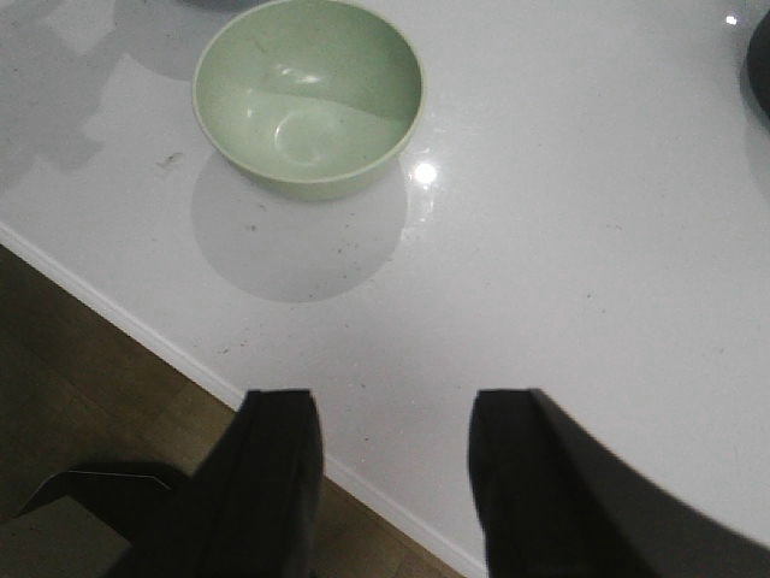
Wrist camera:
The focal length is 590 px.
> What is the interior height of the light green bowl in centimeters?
5.5 centimetres.
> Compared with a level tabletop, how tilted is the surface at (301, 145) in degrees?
4°.
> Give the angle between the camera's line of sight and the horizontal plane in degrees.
69°.
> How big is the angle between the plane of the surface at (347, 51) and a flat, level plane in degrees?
65°.
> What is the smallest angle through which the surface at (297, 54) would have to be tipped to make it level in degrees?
69°.
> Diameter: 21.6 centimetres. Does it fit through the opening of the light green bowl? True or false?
False.
